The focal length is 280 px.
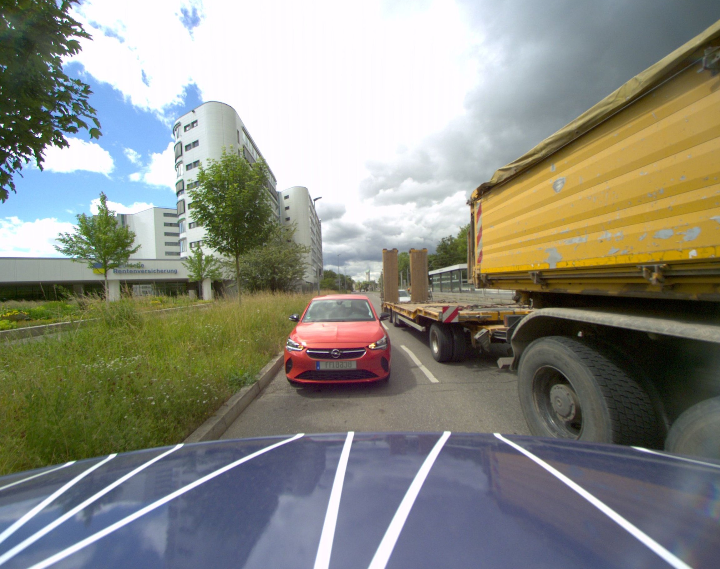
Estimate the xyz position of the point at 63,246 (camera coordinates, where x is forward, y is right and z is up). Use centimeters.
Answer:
(1433, -1535, 197)

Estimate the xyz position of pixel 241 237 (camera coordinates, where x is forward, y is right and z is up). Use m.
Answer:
(10.54, -4.44, 1.74)

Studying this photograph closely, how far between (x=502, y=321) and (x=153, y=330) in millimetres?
6882

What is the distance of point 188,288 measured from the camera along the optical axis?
138 feet

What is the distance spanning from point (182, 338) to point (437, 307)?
8048mm

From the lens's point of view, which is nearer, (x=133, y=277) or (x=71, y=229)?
(x=71, y=229)

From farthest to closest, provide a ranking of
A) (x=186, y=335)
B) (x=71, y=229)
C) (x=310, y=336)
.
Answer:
(x=71, y=229) > (x=186, y=335) > (x=310, y=336)

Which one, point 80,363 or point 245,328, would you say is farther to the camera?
point 245,328

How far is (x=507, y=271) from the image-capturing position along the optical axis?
2837 millimetres

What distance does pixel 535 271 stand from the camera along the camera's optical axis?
7.90ft

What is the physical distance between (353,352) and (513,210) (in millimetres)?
2656

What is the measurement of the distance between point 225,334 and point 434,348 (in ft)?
15.4

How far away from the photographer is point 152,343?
5900mm

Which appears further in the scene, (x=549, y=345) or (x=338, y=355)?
(x=338, y=355)

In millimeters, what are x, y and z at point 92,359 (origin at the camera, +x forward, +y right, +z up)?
(4860, -4728, -1321)

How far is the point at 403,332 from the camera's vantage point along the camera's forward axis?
10.5 m

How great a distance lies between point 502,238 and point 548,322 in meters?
0.96

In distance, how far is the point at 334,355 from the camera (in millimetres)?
4030

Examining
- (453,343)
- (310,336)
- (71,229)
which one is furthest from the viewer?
(71,229)

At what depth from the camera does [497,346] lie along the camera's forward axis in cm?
463

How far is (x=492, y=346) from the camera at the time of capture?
185 inches

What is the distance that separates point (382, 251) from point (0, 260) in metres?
39.1

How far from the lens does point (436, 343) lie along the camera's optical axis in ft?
18.5
